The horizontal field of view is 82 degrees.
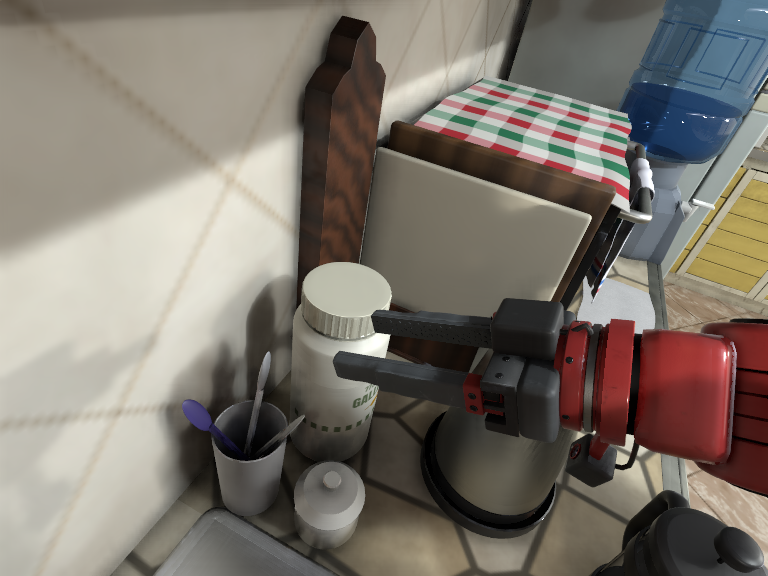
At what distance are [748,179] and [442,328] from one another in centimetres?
292.0

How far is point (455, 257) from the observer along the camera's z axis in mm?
634

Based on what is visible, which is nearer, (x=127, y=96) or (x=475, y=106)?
(x=127, y=96)

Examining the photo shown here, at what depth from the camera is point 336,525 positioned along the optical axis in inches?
18.44

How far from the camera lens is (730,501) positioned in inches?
66.16

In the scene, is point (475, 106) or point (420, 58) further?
point (475, 106)

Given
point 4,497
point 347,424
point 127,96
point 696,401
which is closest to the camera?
point 696,401

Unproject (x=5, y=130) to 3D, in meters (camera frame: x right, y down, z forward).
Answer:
(-0.193, -0.080, 0.226)

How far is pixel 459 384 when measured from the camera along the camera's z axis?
10.27 inches

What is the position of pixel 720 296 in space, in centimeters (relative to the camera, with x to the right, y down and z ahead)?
(213.5, 5.4, 280.5)

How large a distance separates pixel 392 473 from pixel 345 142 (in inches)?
16.91

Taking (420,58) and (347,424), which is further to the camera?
(420,58)

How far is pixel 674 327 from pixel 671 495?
8.014 ft

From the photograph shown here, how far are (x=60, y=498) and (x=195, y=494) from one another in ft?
0.66

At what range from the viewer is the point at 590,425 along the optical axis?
9.39 inches

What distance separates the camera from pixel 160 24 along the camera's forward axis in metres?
0.28

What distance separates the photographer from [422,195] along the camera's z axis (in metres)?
0.60

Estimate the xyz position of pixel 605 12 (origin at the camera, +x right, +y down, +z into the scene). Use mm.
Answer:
(580, -722, 1158)

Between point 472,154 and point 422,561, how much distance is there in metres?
0.50

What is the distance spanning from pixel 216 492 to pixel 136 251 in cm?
34.9

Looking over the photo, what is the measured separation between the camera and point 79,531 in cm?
39.1

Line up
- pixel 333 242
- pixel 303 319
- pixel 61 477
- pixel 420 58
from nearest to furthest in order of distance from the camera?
pixel 61 477
pixel 303 319
pixel 333 242
pixel 420 58

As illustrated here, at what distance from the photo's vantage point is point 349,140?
0.51 metres
